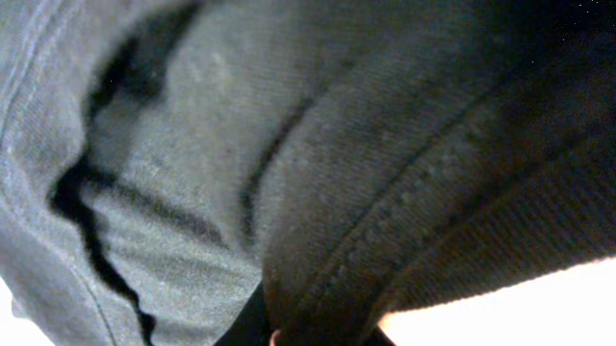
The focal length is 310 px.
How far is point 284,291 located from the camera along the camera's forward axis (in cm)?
7.7
